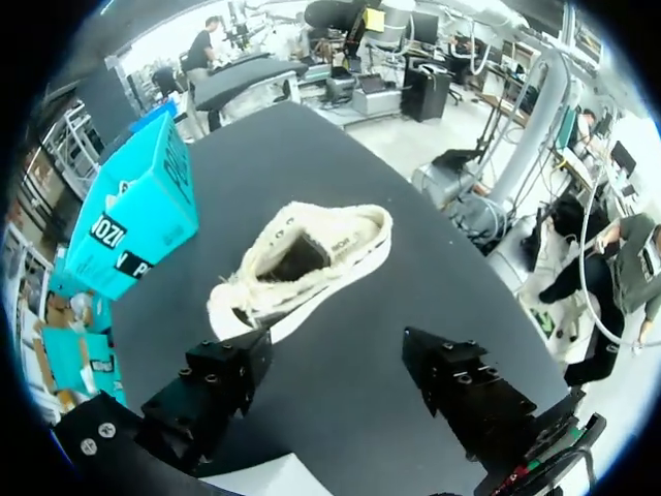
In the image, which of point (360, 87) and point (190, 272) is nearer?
point (190, 272)

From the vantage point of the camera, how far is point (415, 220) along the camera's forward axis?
329 millimetres

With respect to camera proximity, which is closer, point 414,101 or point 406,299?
point 406,299

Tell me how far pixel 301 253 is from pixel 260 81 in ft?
3.982

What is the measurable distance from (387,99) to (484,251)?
5.356 feet

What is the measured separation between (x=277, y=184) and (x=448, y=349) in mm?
383

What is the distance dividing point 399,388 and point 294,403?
125 millimetres

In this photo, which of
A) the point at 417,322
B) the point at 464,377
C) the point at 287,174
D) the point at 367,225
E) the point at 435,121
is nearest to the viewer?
the point at 464,377

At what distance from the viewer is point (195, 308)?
0.273 metres

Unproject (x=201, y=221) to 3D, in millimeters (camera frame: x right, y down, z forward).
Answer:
(-253, -61, 352)

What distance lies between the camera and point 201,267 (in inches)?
12.05

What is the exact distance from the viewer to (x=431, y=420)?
190mm

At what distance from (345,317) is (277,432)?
6.92 inches

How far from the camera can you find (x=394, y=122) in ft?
5.873

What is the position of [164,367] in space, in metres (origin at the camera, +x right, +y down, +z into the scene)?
(-0.266, 0.175, 0.224)

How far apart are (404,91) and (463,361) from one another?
2.374 metres

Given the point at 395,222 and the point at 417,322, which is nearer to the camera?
the point at 417,322

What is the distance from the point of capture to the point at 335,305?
0.890 ft

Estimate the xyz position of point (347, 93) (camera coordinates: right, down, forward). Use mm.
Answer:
(117, -1705, 1867)

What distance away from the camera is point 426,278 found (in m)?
0.282

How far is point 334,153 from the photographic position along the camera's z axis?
16.48 inches

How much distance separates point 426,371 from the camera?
7.8 cm

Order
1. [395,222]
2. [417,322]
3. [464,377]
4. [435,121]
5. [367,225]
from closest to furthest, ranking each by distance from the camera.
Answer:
[464,377] → [417,322] → [367,225] → [395,222] → [435,121]
